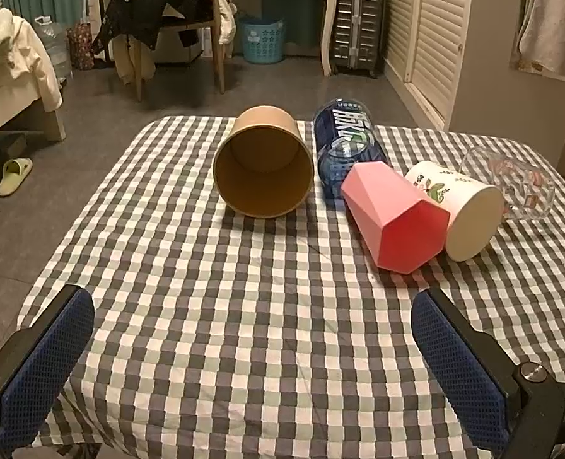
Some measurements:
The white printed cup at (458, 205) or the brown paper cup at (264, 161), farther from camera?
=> the brown paper cup
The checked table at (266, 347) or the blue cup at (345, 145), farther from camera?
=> the blue cup
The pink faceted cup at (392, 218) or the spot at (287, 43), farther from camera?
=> the spot at (287, 43)
